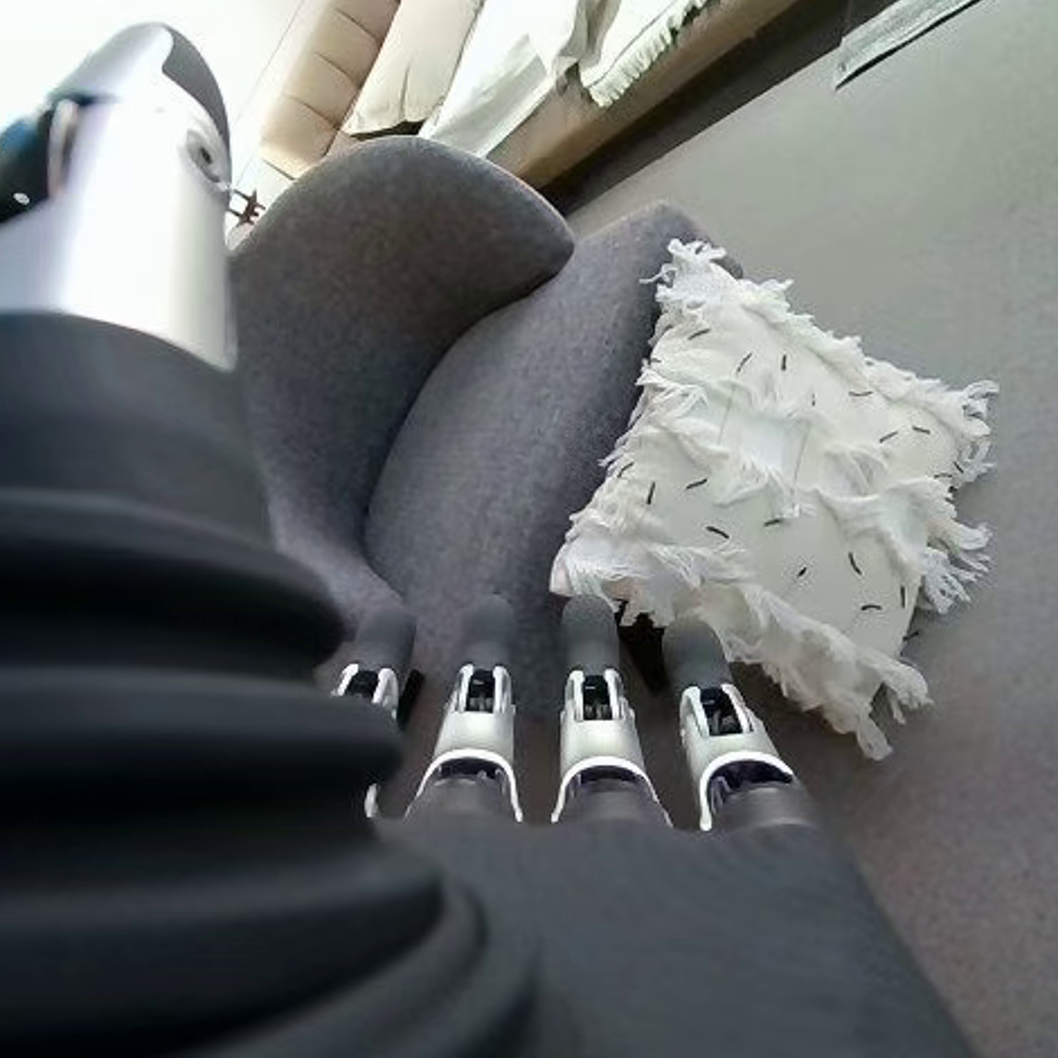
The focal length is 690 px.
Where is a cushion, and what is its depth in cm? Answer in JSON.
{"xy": [773, 505], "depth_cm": 67.7}
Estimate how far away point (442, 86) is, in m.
2.46
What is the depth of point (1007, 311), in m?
0.87
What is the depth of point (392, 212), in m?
1.07
